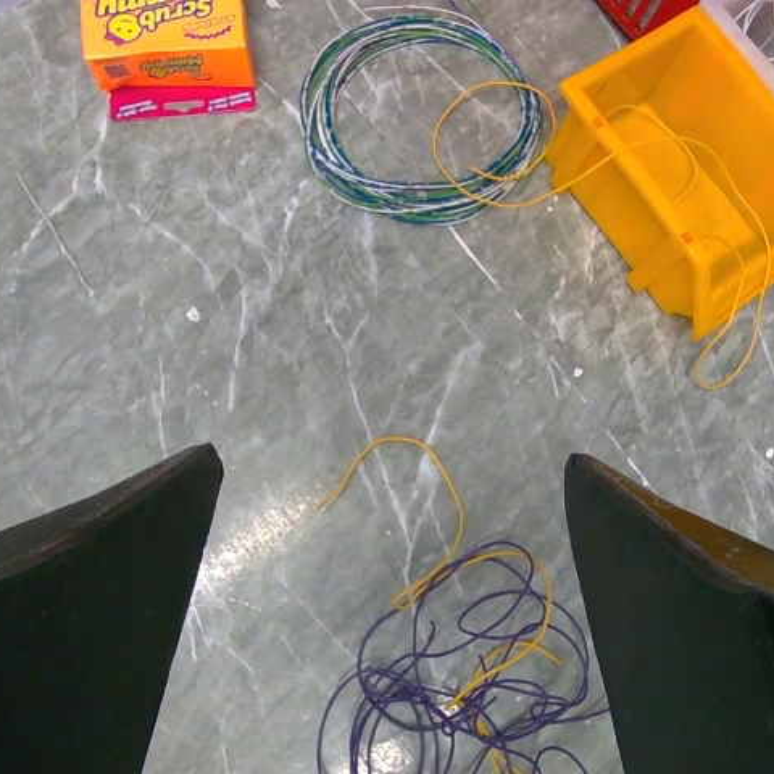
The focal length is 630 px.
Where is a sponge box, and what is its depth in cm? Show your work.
Location: (137, 41)
Edge pixels: (84, 45), (247, 45)
Apparent span = 247 − 84 = 163 px
Physical span ≈ 10.4 cm
Distance = focal length × physical span ÷ apparent span = 630 × 10.4 ÷ 163 = 40.2 cm
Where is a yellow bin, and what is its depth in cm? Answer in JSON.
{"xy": [676, 218], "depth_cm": 37.1}
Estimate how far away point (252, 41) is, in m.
0.46
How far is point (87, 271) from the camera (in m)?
0.41
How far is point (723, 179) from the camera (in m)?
0.46
